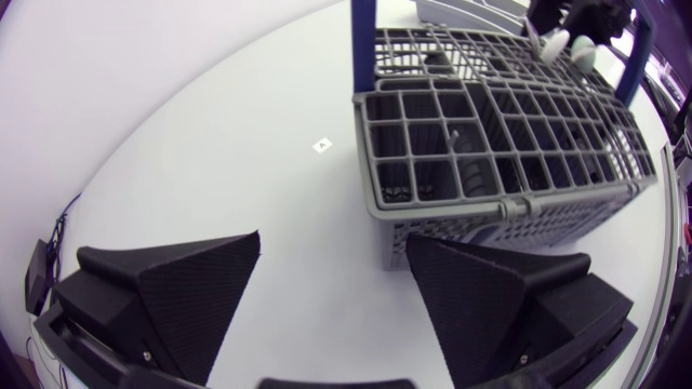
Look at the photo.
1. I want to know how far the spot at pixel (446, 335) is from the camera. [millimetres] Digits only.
65
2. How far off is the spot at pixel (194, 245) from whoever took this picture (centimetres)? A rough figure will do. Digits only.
7
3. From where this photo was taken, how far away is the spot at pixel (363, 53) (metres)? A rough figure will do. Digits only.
0.12
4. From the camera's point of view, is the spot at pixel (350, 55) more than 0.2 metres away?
yes
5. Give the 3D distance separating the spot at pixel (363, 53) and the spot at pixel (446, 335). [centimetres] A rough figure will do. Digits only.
14
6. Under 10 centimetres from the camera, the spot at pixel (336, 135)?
no
